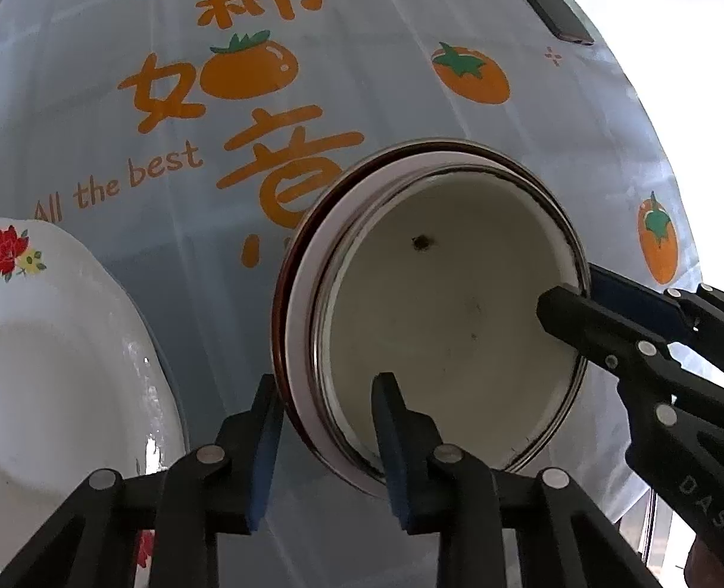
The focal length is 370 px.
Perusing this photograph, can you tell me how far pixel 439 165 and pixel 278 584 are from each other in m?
0.209

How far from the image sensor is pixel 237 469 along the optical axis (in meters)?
0.071

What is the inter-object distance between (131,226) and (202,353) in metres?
0.072

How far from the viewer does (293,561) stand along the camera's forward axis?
0.151 m

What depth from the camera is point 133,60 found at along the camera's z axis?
15.5cm

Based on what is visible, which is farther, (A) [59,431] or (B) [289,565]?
(B) [289,565]

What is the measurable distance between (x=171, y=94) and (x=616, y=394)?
1.152 feet

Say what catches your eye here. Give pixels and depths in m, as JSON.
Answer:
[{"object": "white flowered plate", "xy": [22, 367], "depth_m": 0.113}, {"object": "cream enamel bowl", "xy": [446, 309], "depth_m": 0.146}]

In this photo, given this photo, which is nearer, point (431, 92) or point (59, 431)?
point (59, 431)

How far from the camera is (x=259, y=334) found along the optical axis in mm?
160

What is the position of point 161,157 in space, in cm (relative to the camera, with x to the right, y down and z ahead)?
(-10.0, -7.0, 15.5)

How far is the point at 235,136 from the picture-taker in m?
0.166

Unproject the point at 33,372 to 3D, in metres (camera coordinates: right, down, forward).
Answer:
(-0.149, 0.037, 0.115)

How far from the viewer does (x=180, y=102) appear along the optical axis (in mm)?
160

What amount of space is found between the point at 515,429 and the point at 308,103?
0.188 metres

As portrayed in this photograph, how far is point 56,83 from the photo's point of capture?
0.457ft

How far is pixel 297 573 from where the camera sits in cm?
15.0

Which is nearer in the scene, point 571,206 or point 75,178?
point 75,178
